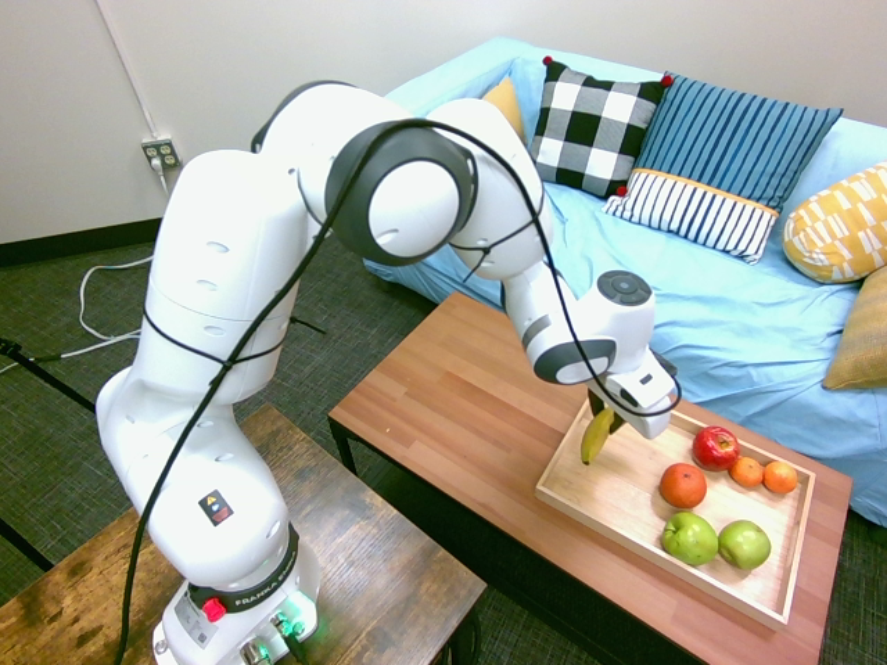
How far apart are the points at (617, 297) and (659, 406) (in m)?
0.201
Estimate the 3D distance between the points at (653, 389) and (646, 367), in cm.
3.4
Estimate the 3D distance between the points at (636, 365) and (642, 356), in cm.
1.5
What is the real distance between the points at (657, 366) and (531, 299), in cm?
21.2
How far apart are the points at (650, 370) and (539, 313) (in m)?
0.191
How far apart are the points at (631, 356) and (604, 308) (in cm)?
10.7
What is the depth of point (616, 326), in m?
0.718
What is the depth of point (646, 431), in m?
0.838
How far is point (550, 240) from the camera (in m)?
0.550
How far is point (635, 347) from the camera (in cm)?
75.4
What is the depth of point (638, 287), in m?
0.717
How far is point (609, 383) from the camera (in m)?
0.815
